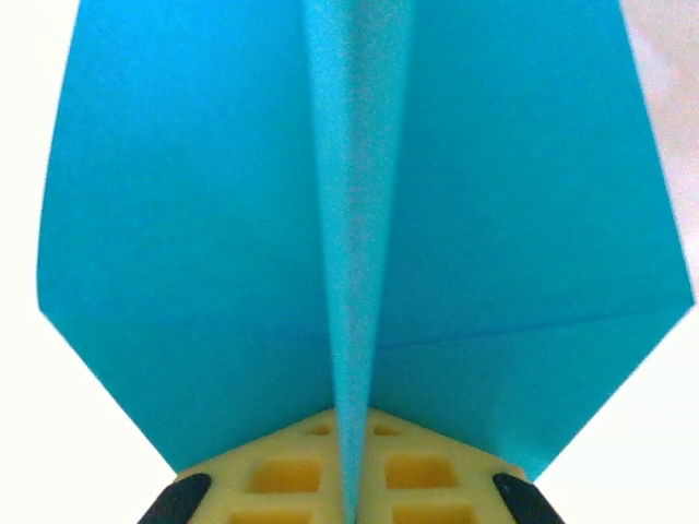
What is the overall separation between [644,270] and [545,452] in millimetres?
38

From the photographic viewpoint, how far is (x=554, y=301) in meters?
0.068

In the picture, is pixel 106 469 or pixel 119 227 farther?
pixel 106 469

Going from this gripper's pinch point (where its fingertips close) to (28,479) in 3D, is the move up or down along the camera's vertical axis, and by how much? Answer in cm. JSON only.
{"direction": "down", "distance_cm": 1.7}

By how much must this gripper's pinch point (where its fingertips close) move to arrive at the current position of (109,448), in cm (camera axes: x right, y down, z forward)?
(-5.7, 0.8, 0.7)

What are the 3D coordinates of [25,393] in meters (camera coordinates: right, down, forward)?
(-0.074, 0.029, 0.097)

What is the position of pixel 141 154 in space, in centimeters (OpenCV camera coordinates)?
(-3.1, -1.6, 6.3)

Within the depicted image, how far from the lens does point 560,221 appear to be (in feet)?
0.214

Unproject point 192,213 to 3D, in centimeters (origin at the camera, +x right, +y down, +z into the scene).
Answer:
(-2.4, -0.8, 6.5)

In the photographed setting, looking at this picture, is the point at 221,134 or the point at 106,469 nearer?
the point at 221,134

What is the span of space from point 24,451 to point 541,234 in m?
0.124

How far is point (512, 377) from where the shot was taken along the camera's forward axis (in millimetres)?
73

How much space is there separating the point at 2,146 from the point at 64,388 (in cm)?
5.2

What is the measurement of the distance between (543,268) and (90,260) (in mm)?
70

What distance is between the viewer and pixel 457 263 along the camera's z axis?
0.066 meters

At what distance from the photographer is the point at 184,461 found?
80 millimetres

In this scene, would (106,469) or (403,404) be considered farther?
(106,469)

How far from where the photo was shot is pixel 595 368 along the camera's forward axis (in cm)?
7.3

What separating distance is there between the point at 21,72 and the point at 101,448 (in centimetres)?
8.2

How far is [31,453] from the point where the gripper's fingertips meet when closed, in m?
0.078

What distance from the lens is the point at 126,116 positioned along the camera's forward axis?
2.41 inches

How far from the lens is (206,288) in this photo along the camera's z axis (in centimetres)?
6.8

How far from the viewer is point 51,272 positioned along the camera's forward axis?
0.065 meters

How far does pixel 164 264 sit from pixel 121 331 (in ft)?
0.045

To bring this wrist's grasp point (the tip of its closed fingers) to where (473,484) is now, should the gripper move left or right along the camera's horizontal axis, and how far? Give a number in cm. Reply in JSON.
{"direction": "right", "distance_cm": 1.7}
